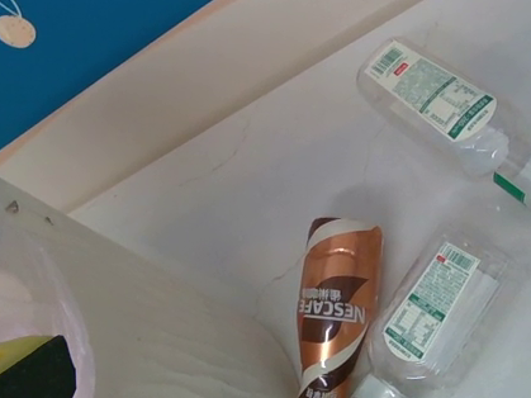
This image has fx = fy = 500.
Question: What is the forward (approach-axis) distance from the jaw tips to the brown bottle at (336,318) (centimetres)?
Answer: Still 19.9 cm.

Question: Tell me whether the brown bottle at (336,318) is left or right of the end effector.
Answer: That's right.

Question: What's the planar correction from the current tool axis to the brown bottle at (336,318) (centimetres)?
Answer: You'd move 1.7 cm right and 16.7 cm down.

